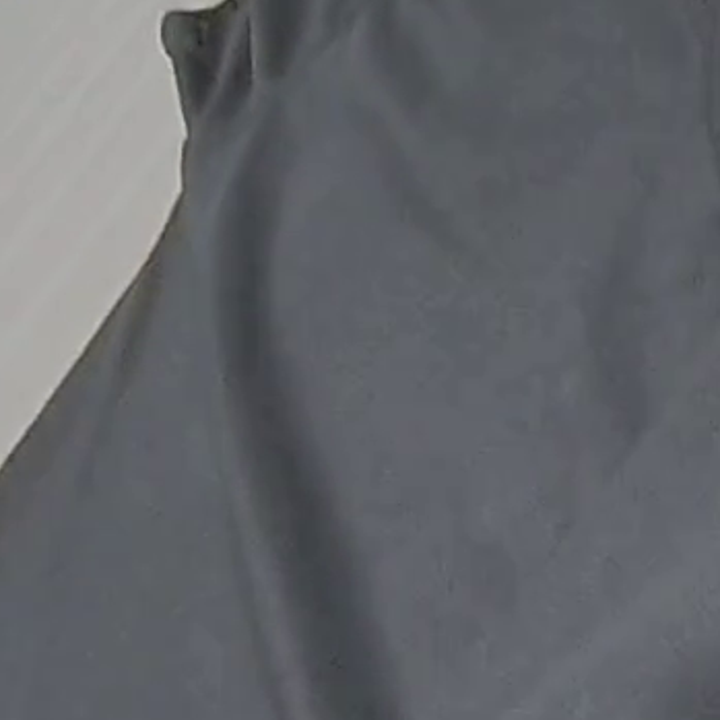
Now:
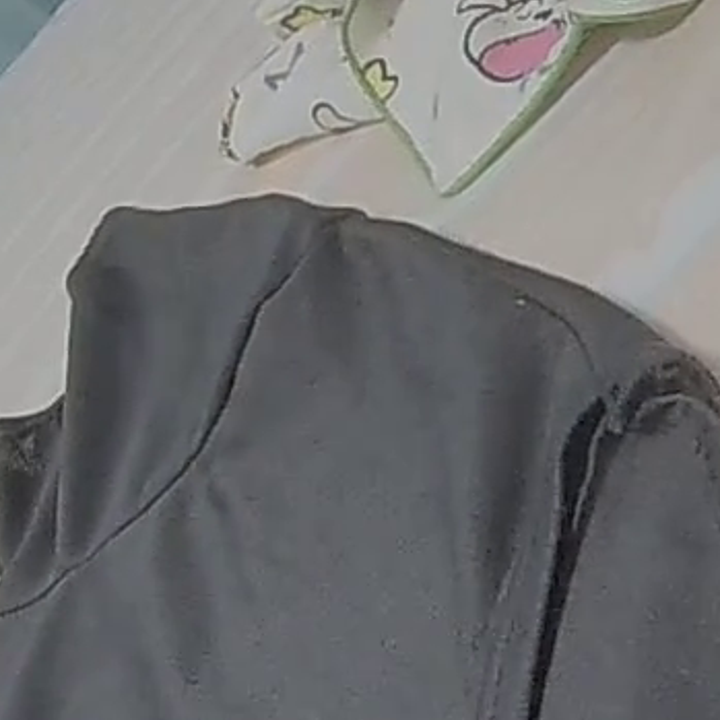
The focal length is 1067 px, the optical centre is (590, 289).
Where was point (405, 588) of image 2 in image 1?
out of view
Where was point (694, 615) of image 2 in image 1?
out of view
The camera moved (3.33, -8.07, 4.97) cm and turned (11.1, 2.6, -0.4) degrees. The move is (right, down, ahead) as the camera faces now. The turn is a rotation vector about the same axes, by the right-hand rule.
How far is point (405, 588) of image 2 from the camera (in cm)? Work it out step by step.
In image 1: out of view, so can't triangulate
Estimated depth ≈ 20.1 cm
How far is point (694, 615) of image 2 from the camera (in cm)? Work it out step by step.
In image 1: out of view, so can't triangulate
Estimated depth ≈ 15.9 cm
